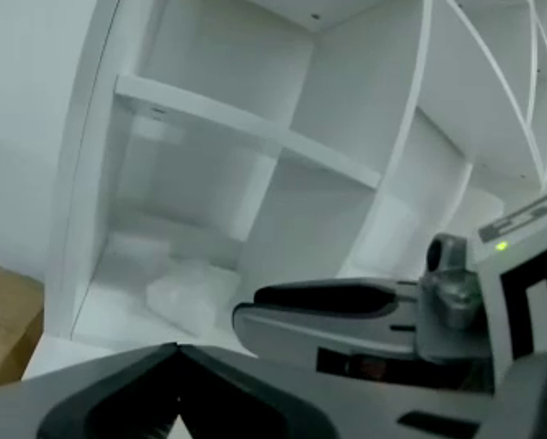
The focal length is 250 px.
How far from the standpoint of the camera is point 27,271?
0.329 m

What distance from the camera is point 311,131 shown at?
0.402 m

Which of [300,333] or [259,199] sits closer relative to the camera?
[300,333]

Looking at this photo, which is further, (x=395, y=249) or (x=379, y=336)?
(x=395, y=249)

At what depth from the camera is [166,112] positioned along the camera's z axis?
185 millimetres

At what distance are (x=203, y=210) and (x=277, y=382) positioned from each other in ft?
1.404

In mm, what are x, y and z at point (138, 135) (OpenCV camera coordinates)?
(-226, -152, 372)

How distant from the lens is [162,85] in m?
0.149

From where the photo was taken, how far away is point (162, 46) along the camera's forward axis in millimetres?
333

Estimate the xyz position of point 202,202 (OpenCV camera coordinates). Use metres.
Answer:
(-0.135, -0.034, 0.466)

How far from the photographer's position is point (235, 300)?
0.396 metres

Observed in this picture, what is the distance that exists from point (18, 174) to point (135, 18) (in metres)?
0.385

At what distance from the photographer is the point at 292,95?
463 mm

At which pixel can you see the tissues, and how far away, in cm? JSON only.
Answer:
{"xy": [192, 285], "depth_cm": 32.6}

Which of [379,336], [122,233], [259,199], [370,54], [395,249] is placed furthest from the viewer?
[395,249]

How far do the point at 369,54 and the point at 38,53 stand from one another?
0.522 metres

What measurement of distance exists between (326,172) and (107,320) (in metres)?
0.335

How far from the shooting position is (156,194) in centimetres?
42.0

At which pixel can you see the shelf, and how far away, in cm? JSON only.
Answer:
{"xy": [208, 110], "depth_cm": 16.9}
